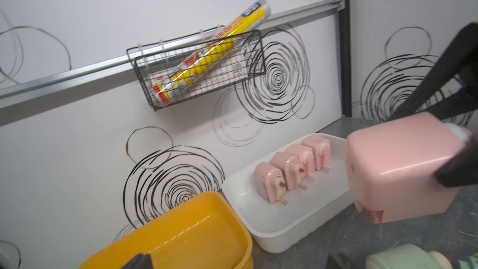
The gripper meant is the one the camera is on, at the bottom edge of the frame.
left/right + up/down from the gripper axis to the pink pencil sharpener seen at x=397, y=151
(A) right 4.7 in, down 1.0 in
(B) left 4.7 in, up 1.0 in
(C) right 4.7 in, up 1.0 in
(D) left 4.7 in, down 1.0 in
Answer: C
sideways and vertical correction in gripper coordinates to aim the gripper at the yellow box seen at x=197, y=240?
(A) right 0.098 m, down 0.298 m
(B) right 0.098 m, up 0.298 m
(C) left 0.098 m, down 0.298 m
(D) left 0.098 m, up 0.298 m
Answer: C
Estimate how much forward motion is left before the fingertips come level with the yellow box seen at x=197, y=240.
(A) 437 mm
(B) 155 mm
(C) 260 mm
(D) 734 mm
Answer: C
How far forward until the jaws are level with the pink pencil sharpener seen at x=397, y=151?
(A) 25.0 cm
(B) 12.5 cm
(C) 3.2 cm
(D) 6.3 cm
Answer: D
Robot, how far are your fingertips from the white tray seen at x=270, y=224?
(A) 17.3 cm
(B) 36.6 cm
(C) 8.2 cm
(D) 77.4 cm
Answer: B
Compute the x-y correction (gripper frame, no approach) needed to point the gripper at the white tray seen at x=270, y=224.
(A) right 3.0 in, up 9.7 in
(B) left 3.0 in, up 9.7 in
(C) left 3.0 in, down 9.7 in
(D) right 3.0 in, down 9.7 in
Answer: D
